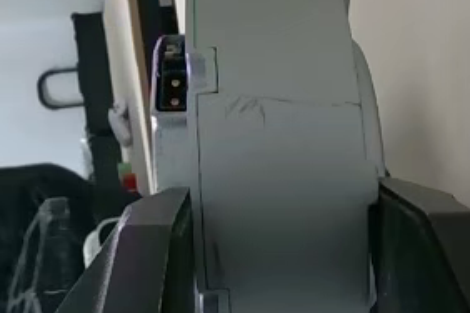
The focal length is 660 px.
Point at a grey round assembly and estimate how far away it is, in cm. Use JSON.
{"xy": [275, 177], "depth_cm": 9.2}
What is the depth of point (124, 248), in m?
0.075
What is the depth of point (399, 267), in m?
0.084
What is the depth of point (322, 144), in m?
0.093
